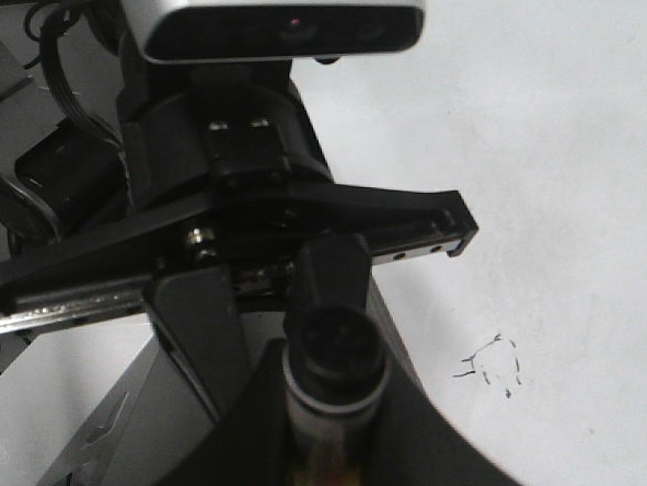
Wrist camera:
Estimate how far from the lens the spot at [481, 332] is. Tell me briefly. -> Roughly 12.3 inches from the viewpoint.
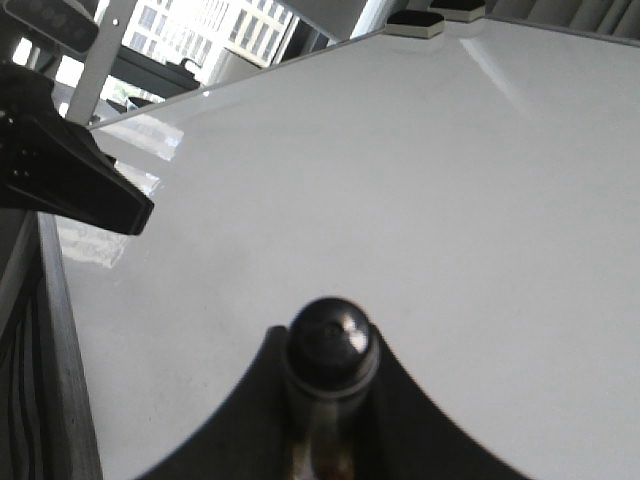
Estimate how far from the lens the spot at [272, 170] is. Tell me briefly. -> Roughly 24.1 inches from the viewpoint.
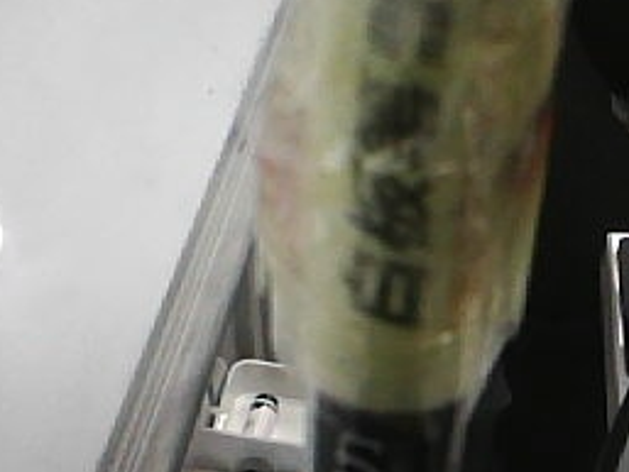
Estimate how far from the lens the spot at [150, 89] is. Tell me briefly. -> Roughly 14.9 inches from the viewpoint.
